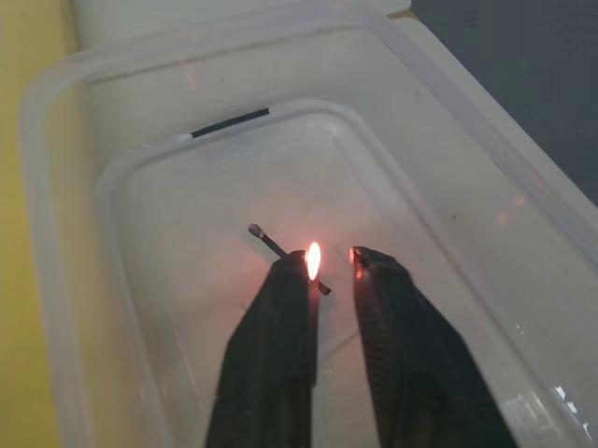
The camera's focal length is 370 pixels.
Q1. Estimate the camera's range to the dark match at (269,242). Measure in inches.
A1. 6

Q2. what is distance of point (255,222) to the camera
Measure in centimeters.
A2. 16

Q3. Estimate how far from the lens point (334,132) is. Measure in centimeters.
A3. 18

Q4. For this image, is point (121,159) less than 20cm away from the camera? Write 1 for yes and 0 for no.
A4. 1

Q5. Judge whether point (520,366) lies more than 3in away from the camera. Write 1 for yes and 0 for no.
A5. 1

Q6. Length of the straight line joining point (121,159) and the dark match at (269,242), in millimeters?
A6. 78

